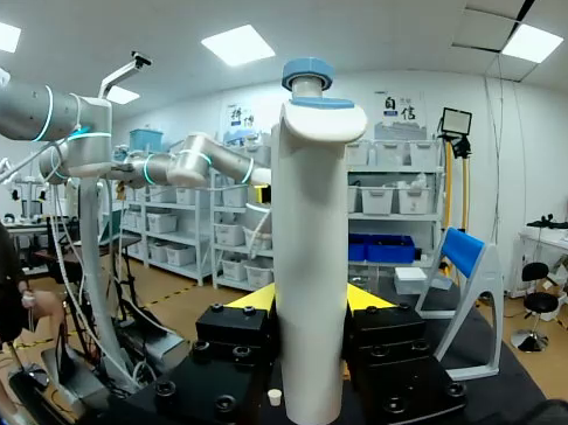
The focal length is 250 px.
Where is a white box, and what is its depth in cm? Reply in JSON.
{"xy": [375, 197], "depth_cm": 204.0}
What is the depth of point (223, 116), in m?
3.186
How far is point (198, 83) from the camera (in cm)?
295.9
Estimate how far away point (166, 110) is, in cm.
354.1
